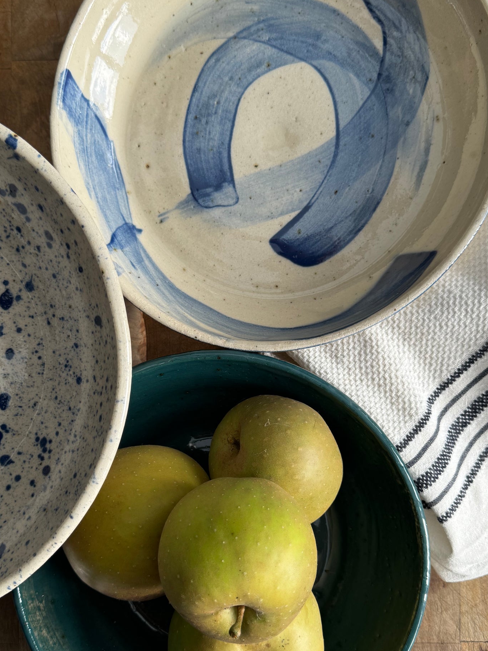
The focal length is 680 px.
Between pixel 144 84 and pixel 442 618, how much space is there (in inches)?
18.3

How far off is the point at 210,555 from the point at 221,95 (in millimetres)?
339

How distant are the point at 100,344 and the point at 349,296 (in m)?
0.21

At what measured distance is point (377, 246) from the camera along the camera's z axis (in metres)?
0.52

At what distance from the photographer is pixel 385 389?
0.51 meters

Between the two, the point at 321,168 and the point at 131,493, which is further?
the point at 321,168

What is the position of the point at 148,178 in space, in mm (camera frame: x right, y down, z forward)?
(-73, -112, 531)

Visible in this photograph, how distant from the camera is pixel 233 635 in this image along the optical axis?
383 mm

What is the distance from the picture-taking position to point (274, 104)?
1.73 ft

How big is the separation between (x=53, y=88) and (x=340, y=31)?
0.71 ft

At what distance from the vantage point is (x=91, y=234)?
356 millimetres

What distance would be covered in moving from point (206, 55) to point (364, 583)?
16.2 inches

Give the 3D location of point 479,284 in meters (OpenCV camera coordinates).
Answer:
(0.18, -0.03, 0.51)

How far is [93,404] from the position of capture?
38 centimetres

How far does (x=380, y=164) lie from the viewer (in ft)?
1.71

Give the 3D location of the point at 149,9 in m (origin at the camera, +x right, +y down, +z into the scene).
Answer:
(-0.07, -0.23, 0.53)

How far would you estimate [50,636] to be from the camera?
45cm

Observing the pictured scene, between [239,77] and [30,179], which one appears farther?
[239,77]

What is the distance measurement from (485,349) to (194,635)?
293mm

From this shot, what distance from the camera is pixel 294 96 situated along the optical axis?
53 cm
